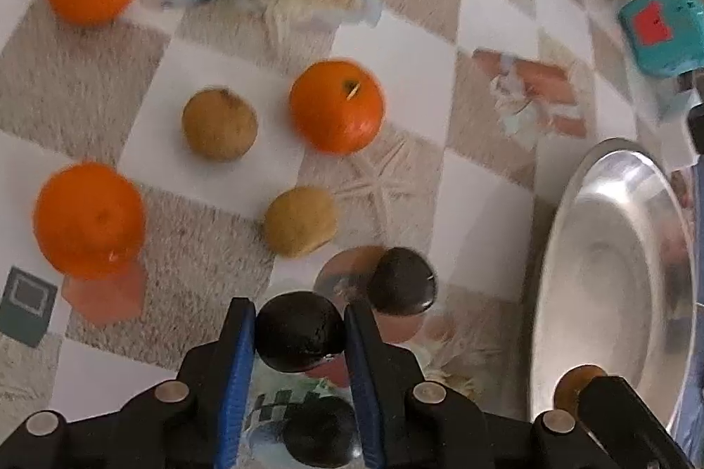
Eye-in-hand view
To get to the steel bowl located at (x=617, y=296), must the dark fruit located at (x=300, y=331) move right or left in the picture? Right
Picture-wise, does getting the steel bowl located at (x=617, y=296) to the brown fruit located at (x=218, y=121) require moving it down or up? Up
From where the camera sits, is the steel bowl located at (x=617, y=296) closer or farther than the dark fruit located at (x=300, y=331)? Farther
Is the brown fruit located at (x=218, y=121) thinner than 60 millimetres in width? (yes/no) Yes
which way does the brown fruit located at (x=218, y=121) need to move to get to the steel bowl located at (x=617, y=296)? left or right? Right
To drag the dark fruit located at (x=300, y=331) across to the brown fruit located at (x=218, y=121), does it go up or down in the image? Up
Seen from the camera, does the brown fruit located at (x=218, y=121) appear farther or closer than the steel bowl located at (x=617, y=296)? Closer
